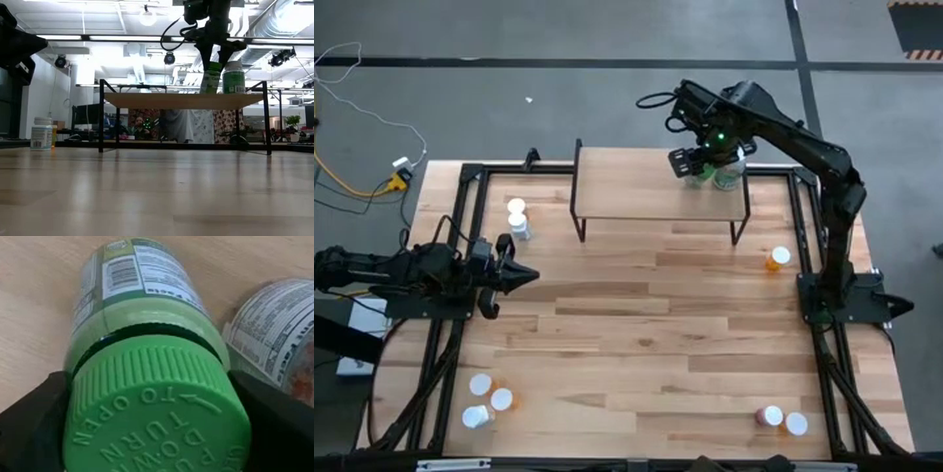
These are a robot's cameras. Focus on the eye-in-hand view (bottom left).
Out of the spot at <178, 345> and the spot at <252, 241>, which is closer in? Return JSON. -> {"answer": "spot at <178, 345>"}
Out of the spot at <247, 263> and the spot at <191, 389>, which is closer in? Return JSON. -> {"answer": "spot at <191, 389>"}
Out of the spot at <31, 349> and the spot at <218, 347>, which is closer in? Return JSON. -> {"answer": "spot at <218, 347>"}
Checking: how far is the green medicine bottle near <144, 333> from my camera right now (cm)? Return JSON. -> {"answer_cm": 9.5}
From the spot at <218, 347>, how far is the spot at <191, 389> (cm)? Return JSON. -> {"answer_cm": 2.5}
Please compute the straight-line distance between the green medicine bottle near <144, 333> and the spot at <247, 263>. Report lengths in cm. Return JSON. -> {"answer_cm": 10.6}
